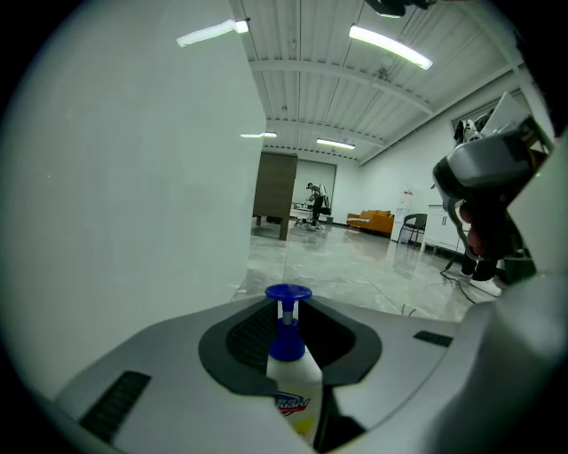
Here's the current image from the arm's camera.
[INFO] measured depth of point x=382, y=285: 20 inches
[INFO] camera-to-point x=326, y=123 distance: 125 inches
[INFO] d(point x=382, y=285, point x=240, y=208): 26 inches
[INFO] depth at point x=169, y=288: 5 inches
